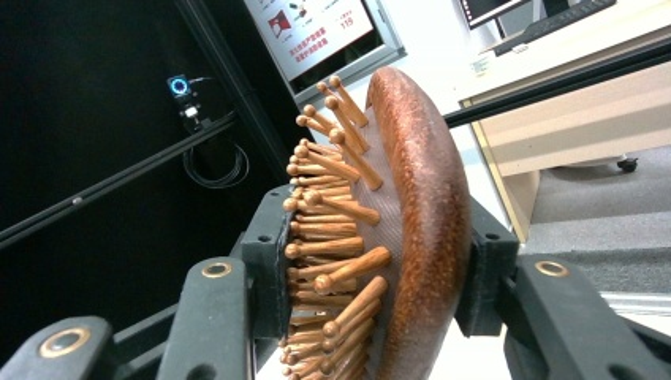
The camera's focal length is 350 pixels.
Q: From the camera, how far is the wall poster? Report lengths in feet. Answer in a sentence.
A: The range from the camera to the wall poster is 4.4 feet.
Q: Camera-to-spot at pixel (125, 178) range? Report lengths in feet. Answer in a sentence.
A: The camera sees the spot at pixel (125, 178) at a depth of 3.7 feet.
